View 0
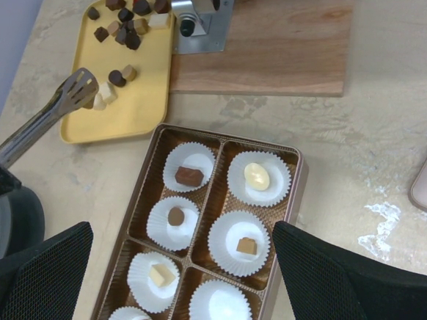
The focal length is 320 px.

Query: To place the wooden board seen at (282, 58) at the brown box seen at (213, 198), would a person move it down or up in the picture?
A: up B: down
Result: B: down
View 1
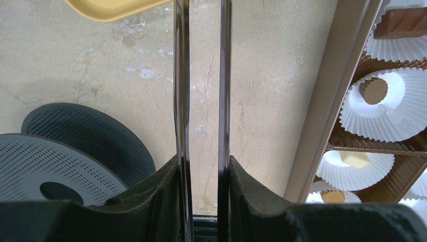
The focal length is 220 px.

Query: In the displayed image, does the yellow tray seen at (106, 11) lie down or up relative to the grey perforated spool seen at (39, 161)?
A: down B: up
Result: B: up
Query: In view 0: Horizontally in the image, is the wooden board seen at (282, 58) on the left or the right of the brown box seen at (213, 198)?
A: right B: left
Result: A: right
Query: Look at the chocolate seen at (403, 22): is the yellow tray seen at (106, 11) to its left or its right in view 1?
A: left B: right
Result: A: left
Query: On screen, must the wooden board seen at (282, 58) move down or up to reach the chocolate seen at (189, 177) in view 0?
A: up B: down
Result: B: down
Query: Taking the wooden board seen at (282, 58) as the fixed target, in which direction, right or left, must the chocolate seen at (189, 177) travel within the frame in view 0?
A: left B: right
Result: B: right
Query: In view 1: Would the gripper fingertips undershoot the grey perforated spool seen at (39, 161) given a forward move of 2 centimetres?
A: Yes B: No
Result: A: Yes
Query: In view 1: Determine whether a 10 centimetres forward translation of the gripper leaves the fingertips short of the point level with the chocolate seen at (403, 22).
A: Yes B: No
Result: B: No
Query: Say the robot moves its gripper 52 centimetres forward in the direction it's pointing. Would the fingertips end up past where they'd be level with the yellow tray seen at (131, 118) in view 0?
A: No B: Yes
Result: B: Yes
